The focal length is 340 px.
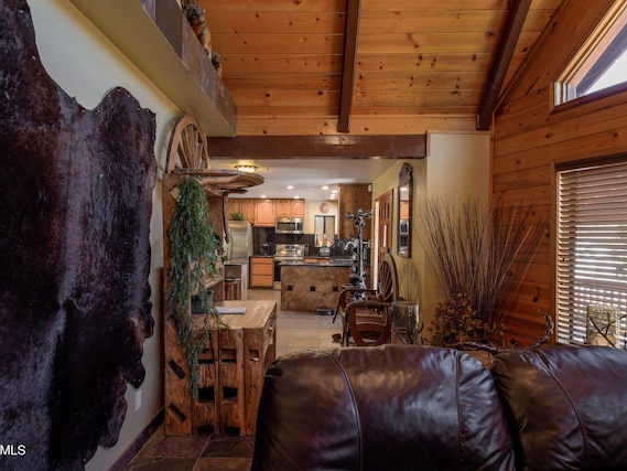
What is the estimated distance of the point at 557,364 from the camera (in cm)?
119

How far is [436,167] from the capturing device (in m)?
3.27

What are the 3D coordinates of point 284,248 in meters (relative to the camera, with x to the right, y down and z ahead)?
(-0.77, 0.35, 8.91)

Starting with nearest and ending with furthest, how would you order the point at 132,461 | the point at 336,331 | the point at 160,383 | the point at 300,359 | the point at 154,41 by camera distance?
the point at 300,359 < the point at 154,41 < the point at 132,461 < the point at 160,383 < the point at 336,331

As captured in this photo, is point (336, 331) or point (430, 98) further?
point (336, 331)

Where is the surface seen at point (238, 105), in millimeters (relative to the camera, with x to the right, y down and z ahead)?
(-704, -1212, 3145)

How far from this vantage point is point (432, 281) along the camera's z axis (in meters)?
3.27

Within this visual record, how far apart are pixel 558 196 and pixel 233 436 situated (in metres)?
2.84

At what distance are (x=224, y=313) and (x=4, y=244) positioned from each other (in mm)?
1627

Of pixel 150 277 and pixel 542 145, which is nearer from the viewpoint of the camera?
pixel 150 277

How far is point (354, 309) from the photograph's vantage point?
285 centimetres

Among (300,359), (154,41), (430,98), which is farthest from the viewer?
(430,98)

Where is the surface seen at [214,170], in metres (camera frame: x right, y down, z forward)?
(-0.65, -0.42, 2.19)

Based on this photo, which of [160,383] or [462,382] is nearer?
[462,382]

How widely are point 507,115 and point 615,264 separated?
1449 millimetres

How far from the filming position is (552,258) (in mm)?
2600

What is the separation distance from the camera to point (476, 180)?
3256mm

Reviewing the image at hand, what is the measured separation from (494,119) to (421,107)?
0.64 metres

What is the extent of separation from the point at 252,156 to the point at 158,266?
149 cm

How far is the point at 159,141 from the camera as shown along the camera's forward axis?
2250 millimetres

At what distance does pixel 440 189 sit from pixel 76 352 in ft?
9.96

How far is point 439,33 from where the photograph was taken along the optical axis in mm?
2660

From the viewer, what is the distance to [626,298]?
2216mm
